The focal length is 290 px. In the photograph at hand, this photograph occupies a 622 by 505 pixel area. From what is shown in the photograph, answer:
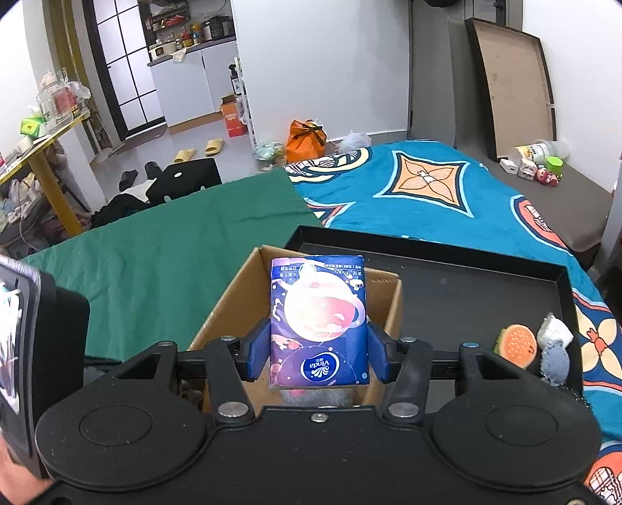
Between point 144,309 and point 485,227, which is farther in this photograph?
point 485,227

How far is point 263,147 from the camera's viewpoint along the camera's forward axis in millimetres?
1265

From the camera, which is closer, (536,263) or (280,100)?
(536,263)

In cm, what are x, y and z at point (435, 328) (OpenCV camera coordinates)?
(12.6, 7.8, 29.2)

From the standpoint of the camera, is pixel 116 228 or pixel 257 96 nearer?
pixel 116 228

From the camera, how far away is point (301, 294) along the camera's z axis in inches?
4.81

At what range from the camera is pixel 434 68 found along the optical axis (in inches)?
42.40

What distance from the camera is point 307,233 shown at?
0.398 metres

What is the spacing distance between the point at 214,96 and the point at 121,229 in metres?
1.996

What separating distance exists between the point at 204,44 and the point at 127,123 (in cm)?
121.6

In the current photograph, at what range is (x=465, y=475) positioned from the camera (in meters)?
0.035

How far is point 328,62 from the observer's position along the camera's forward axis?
3.838ft

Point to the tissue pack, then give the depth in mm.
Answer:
[319,323], 118 mm

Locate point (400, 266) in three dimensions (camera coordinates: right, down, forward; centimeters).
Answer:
(10.2, 1.3, 35.6)

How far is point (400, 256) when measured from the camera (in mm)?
364

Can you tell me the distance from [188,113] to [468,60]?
223.5 centimetres

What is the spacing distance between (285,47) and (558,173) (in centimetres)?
121.6

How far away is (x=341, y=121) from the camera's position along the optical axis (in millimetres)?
1391
